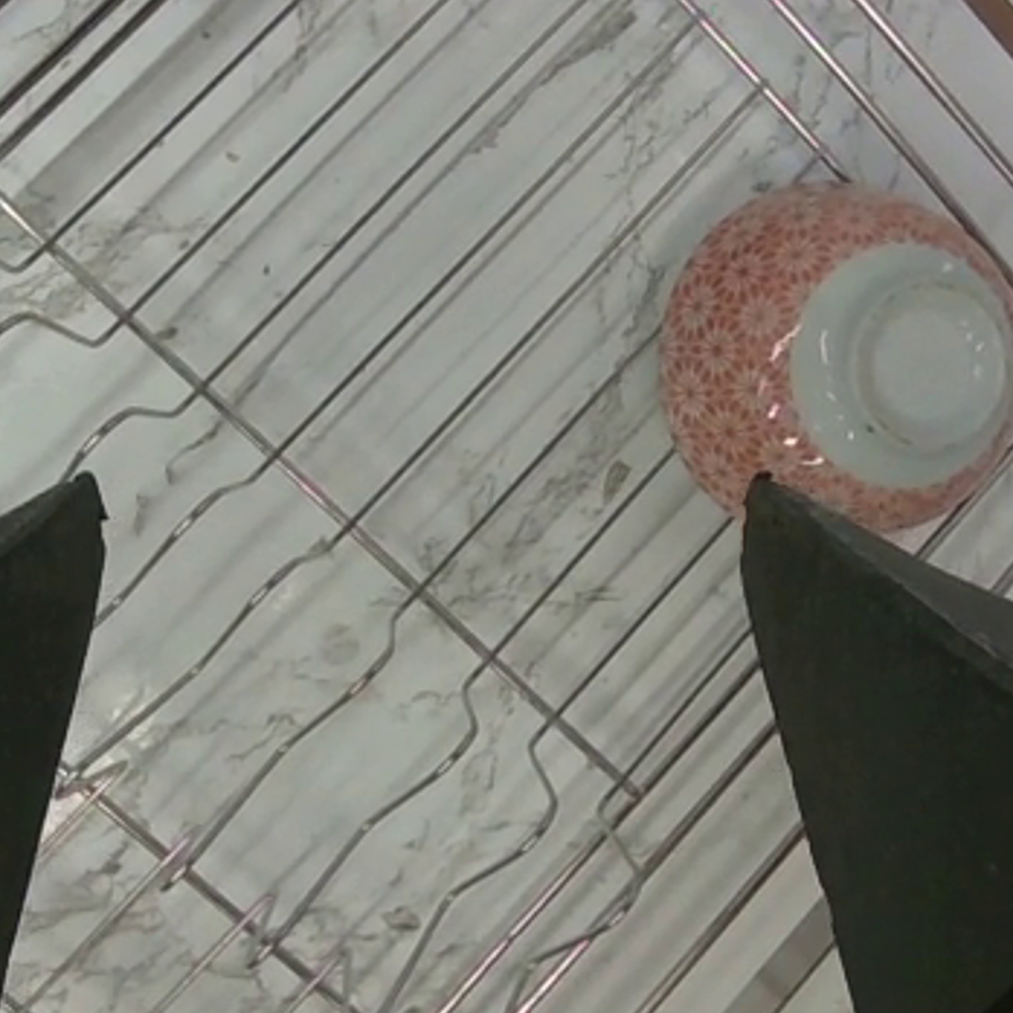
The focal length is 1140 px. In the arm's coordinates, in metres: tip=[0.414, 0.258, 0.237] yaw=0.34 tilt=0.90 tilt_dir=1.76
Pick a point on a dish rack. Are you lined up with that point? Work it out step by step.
Dish rack: pixel (274, 187)
Spot straight below the gripper: (293, 434)
Gap right in the picture ≈ -0.006 m
Gap up in the picture ≈ 0.079 m
Picture right, in the arm's axes = (cos(yaw), sin(yaw)) = (cos(0.34), sin(0.34)) = (0.943, 0.333)
Picture up, in the arm's axes = (-sin(yaw), cos(yaw)) = (-0.333, 0.943)
Move = gap right × picture right + gap up × picture up = -0.006 × (0.943, 0.333) + 0.079 × (-0.333, 0.943) = (-0.032, 0.072) m
New position = tip + move = (0.414, 0.258) + (-0.032, 0.072) = (0.382, 0.330) m
Length of the move = √((-0.032)² + 0.072²) = 0.079 m
Lined up (within 0.02 m)? 0.079 ≥ 0.02, so no
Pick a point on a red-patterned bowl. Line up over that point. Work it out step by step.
Red-patterned bowl: pixel (840, 326)
Spot straight below the gripper: (293, 434)
Gap right in the picture ≈ 0.144 m
Gap up in the picture ≈ 0.031 m
Picture right, in the arm's axes = (cos(yaw), sin(yaw)) = (cos(0.34), sin(0.34)) = (0.943, 0.333)
Picture up, in the arm's axes = (-sin(yaw), cos(yaw)) = (-0.333, 0.943)
Move = gap right × picture right + gap up × picture up = 0.144 × (0.943, 0.333) + 0.031 × (-0.333, 0.943) = (0.125, 0.077) m
New position = tip + move = (0.414, 0.258) + (0.125, 0.077) = (0.539, 0.335) m
Length of the move = √(0.125² + 0.077²) = 0.147 m
Already lined up (within 0.02 m)? 0.147 ≥ 0.02, so no
